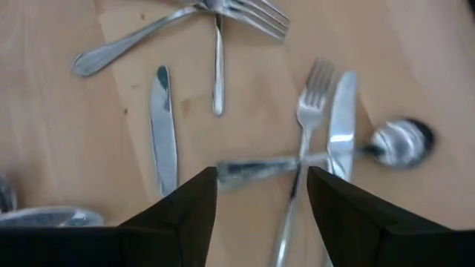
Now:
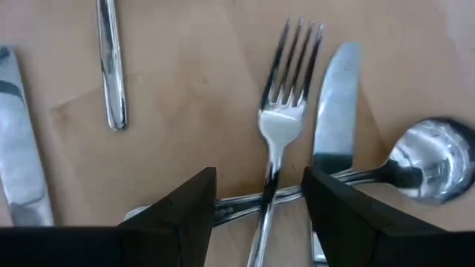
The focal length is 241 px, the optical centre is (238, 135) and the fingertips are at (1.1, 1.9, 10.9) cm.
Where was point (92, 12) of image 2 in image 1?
[210, 55]
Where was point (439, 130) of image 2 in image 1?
[406, 126]
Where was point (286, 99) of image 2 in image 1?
[312, 102]
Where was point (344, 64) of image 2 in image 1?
[347, 83]
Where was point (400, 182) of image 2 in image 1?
[381, 154]
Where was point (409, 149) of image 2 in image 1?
[387, 134]
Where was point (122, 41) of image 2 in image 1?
[224, 70]
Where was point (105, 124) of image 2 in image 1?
[210, 112]
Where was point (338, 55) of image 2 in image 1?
[343, 78]
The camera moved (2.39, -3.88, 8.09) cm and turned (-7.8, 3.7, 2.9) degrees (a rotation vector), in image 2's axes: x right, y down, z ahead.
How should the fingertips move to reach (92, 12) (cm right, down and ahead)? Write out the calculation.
In image 1: (210, 55)
Lens distortion: small
Without the rotation = (210, 55) rotated by (7.8, -3.7, -2.9) degrees = (187, 18)
Disparity in x = 187 − 92 = 95 px
Pixels from centre = 187 − 238 = -51 px
Depth = (focal length × move right − pixels from centre × move ahead) ÷ disparity = (241 × 2.39 − (-51) × 8.09) ÷ 95 = (575.99 − (-412.59)) ÷ 95 = 988.58 ÷ 95 = 10.4 cm
Right of the camera = (x − centre x) × depth ÷ focal length = (92 − 238) × 10.4 ÷ 241 = -6.3 cm
Down from the camera = (y − centre y) × depth ÷ focal length = (12 − 135) × 10.4 ÷ 241 = -5.3 cm
Offset = (right, down, depth) − fingertips = (-6.3, -5.3, 10.4) − (1.1, 1.9, 10.9) = (-7.4, -7.2, -0.5) cm
Would closing now pinch that exact spot? no
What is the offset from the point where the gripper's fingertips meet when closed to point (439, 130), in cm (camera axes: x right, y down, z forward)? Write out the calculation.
In image 1: (406, 126)
Lens distortion: small
Without the rotation = (406, 126) rotated by (7.8, -3.7, -2.9) degrees = (385, 86)
Disparity in x = 385 − 439 = -54 px
Pixels from centre = 385 − 238 = 147 px
Depth = (focal length × move right − pixels from centre × move ahead) ÷ disparity = (241 × 2.39 − 147 × 8.09) ÷ (-54) = (575.99 − 1189.23) ÷ (-54) = -613.24 ÷ (-54) = 11.4 cm
Right of the camera = (x − centre x) × depth ÷ focal length = (439 − 238) × 11.4 ÷ 241 = 9.5 cm
Down from the camera = (y − centre y) × depth ÷ focal length = (130 − 135) × 11.4 ÷ 241 = -0.2 cm
Offset = (right, down, depth) − fingertips = (9.5, -0.2, 11.4) − (1.1, 1.9, 10.9) = (8.4, -2.1, 0.5) cm
Would closing now pinch that exact spot? no
